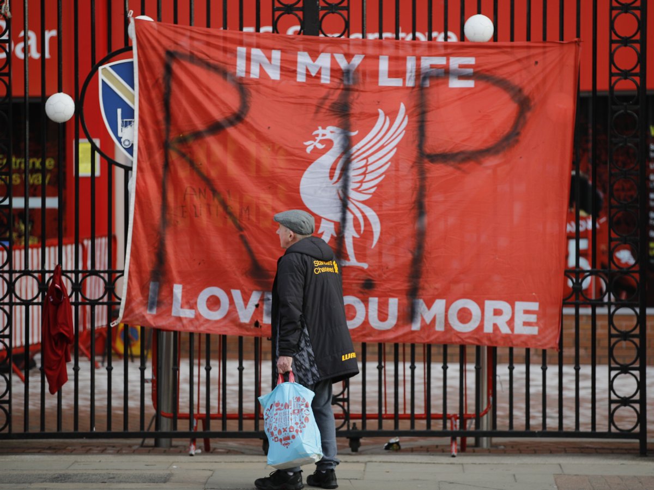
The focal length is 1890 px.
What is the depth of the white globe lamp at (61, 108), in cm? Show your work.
Edge pixels: (59, 92), (59, 123)
Physical span ≈ 23.2 cm
Span in the image = 123 - 92 = 31 px
Depth = focal length * physical span / span in the image = 1890 * 23.2 / 31 = 1414.5 cm
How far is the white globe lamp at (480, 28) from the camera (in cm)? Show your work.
Edge pixels: (463, 28), (494, 28)
Physical span ≈ 22.2 cm
Span in the image = 494 - 463 = 31 px
Depth = focal length * physical span / span in the image = 1890 * 22.2 / 31 = 1353.5 cm
